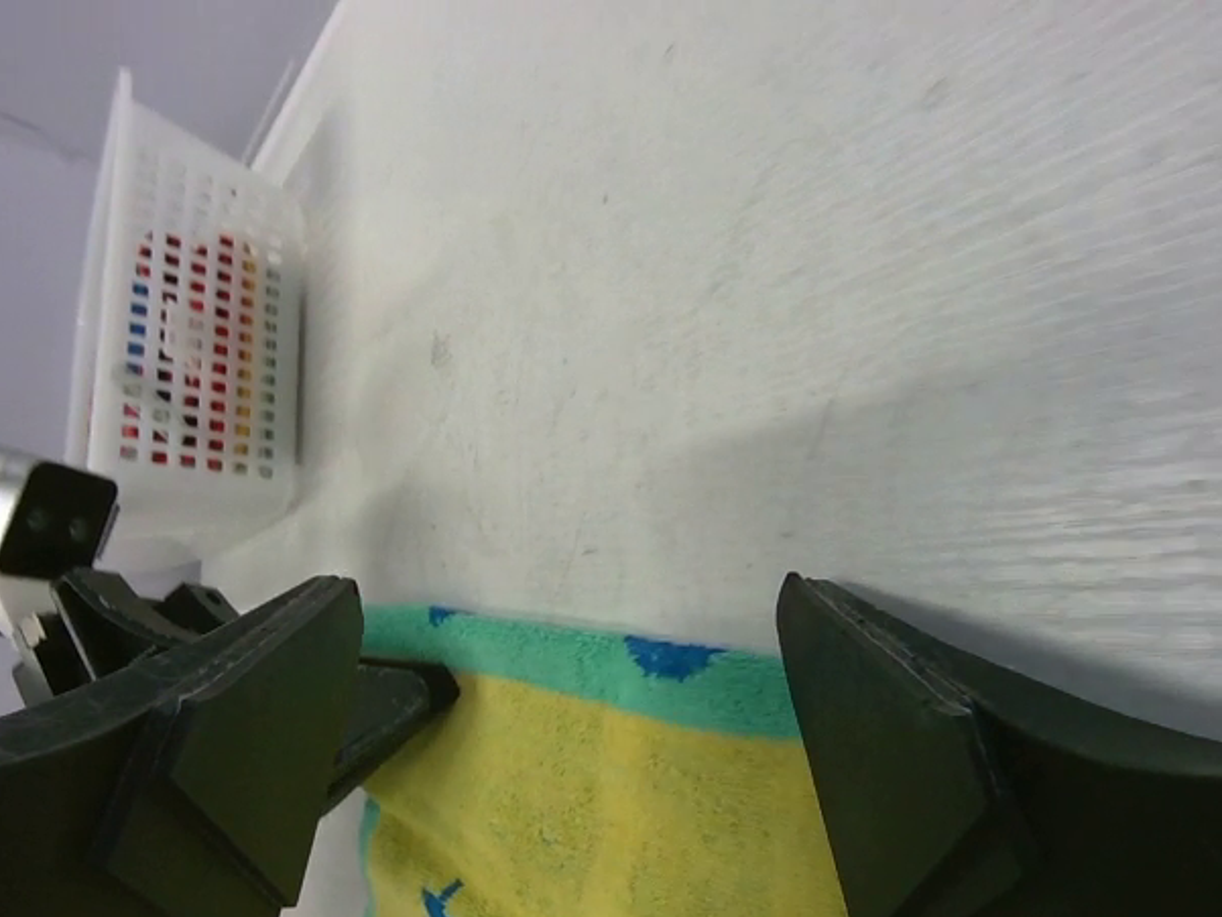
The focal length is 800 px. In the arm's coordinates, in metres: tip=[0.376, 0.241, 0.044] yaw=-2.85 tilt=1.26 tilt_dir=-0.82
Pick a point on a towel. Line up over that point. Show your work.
Towel: pixel (604, 814)
Spot straight below the gripper: (721, 590)
Offset right in the image ≈ -0.034 m
Offset up in the image ≈ -0.052 m
Image right, in the arm's axes = (cos(yaw), sin(yaw)) = (cos(-2.85), sin(-2.85)) = (-0.958, -0.287)
Image up, in the arm's axes = (-sin(yaw), cos(yaw)) = (0.287, -0.958)
Move = offset right × image right + offset up × image up = -0.034 × (-0.958, -0.287) + (-0.052) × (0.287, -0.958) = (0.018, 0.060) m
Target = tip + move = (0.376, 0.241) + (0.018, 0.060) = (0.394, 0.301) m
Length of the move = √(0.018² + 0.060²) = 0.063 m
Lined up before the move (within 0.02 m)? 0.063 ≥ 0.02, so no
